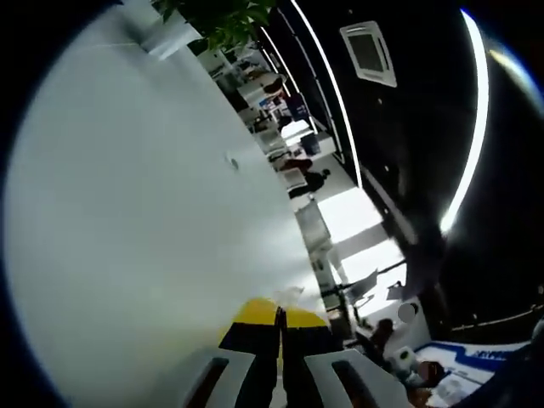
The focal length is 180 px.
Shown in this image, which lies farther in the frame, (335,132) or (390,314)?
(335,132)

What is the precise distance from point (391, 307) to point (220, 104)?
471.9 centimetres

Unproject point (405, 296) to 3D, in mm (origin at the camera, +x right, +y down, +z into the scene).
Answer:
(875, 516, 969)

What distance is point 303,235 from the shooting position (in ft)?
5.365

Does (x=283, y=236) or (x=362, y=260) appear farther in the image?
(x=362, y=260)

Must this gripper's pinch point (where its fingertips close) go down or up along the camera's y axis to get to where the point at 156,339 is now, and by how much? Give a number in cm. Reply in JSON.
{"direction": "down", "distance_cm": 5.5}

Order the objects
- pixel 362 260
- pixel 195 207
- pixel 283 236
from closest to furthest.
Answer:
pixel 195 207 → pixel 283 236 → pixel 362 260

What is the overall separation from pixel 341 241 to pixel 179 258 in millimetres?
5138

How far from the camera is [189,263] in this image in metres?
0.198

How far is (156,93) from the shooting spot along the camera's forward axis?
221mm

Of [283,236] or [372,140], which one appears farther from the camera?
[372,140]

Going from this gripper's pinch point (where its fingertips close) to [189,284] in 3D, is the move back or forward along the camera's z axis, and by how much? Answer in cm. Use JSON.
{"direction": "forward", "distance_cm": 6.0}

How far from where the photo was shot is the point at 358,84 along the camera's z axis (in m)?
2.455

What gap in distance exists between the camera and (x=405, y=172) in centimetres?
285.2

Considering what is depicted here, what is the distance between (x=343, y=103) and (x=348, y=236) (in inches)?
141.82

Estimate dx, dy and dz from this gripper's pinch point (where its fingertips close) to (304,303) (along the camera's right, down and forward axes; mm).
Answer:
(80, 219, 431)

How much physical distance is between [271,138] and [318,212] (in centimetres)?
153.7

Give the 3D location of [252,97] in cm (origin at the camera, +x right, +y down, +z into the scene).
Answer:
(-39.9, -175.0, 204.6)

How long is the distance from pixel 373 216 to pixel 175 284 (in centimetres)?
559.0

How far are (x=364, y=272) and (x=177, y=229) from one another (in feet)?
15.941

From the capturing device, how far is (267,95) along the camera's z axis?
82.01 inches

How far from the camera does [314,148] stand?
11.680ft

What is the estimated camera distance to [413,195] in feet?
9.619

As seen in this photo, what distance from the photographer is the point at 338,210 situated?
5.493 metres

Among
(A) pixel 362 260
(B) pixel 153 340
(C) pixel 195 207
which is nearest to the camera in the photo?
(B) pixel 153 340

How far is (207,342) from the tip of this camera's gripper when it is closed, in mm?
125

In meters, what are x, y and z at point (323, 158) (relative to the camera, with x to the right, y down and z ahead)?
(1.702, -2.606, 6.855)
